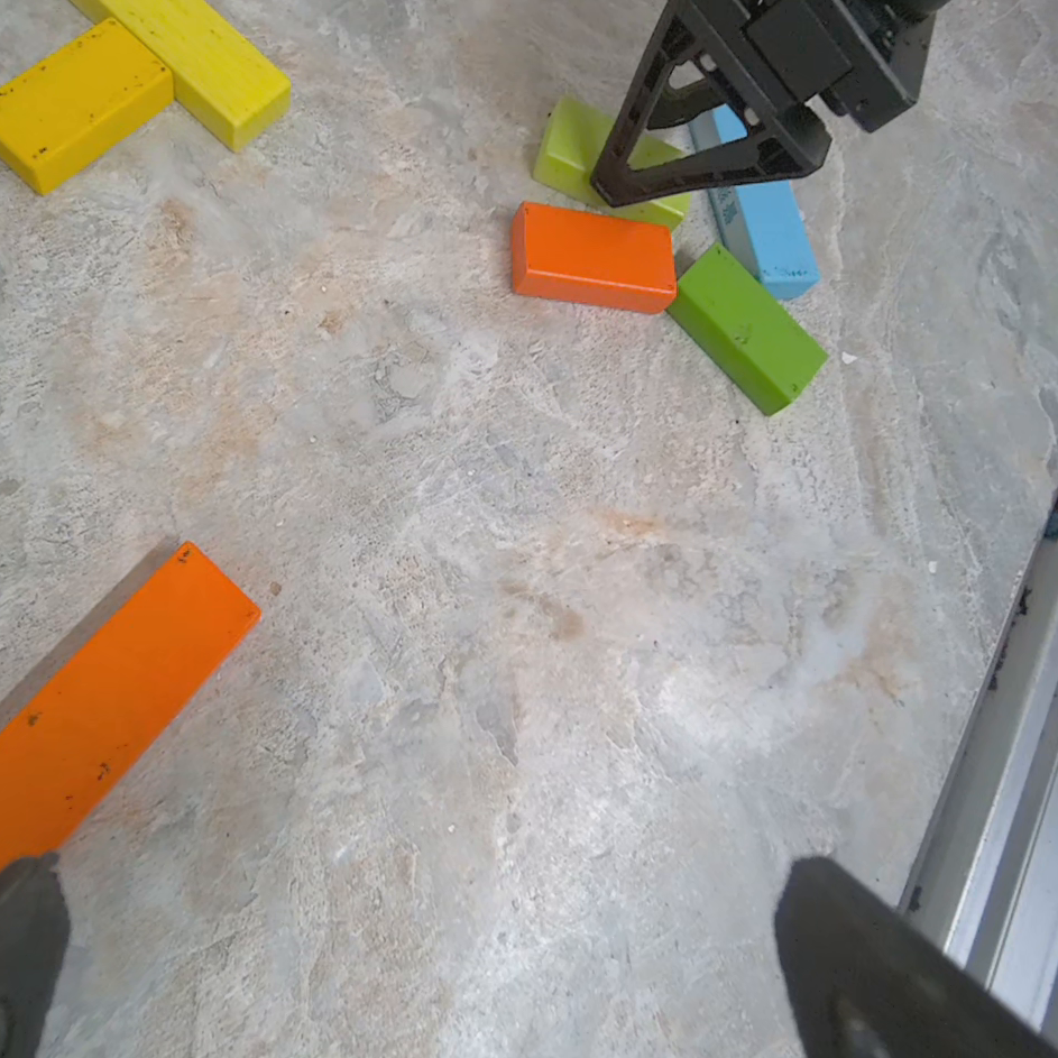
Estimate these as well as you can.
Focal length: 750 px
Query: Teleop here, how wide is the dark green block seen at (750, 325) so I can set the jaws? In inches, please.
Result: 1.3 in.
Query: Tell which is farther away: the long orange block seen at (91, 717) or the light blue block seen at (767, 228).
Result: The light blue block.
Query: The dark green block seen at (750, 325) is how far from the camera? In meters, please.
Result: 0.279 m.
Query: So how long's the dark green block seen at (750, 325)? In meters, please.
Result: 0.059 m.
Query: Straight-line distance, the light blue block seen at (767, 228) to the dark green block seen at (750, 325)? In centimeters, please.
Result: 4.5 cm.
